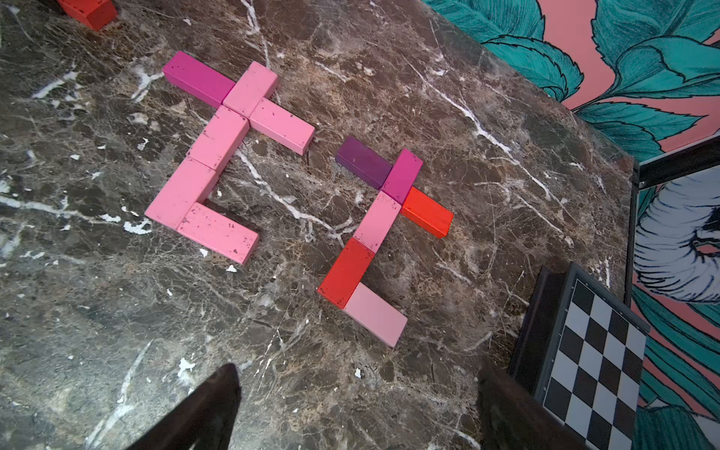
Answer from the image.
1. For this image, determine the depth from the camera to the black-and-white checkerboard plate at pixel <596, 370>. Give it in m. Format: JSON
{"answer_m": 0.272}
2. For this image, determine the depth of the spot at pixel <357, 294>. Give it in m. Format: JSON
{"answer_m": 0.245}
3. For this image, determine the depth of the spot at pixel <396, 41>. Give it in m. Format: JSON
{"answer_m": 0.355}
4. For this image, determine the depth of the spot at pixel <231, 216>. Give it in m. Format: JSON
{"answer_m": 0.245}
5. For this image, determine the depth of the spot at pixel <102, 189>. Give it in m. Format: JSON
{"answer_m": 0.221}
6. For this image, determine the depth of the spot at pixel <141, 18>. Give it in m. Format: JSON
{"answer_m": 0.265}
